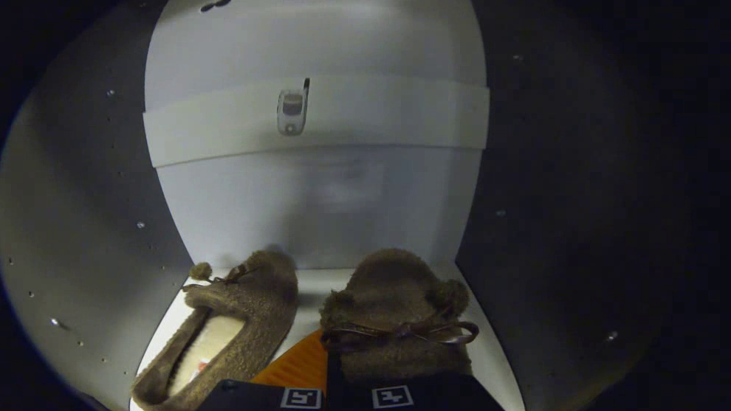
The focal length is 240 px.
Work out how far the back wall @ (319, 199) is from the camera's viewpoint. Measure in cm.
23.6 centimetres

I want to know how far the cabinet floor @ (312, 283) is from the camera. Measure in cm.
25.4 centimetres

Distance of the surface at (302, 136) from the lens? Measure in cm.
20.1 centimetres

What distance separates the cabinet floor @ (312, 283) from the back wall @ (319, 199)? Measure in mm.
110 millimetres

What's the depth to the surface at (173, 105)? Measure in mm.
159 millimetres

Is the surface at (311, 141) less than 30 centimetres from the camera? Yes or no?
Yes

